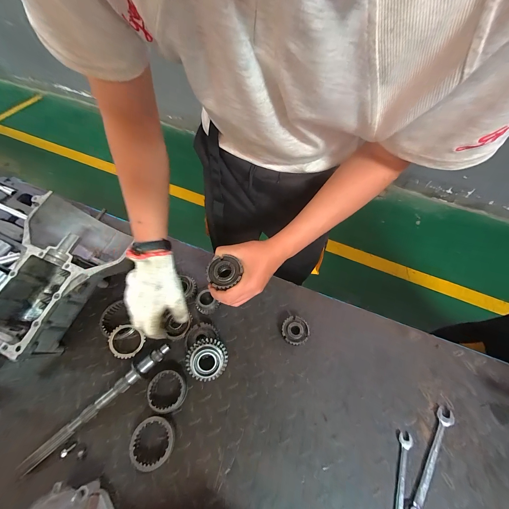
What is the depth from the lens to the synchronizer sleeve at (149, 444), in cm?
38.2
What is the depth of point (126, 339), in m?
0.46
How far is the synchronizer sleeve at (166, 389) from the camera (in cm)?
42.1
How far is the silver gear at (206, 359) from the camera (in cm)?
43.3
